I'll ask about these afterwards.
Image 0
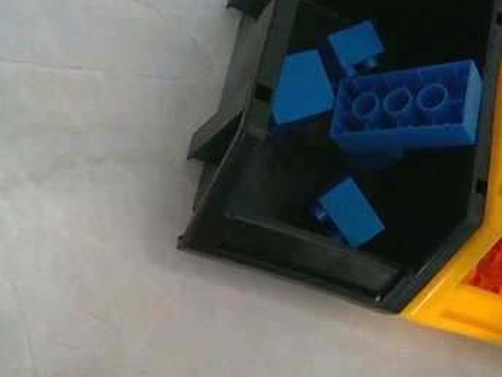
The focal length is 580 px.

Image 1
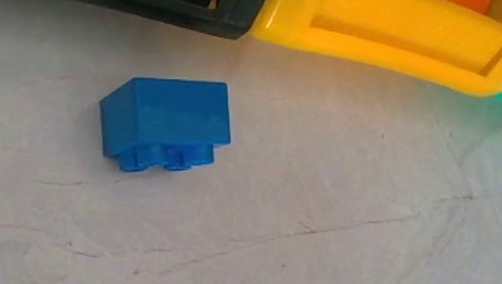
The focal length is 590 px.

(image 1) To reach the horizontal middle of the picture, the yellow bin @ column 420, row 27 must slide left.
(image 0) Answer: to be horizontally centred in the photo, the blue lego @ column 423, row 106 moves left.
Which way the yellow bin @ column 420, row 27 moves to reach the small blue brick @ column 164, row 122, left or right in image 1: left.
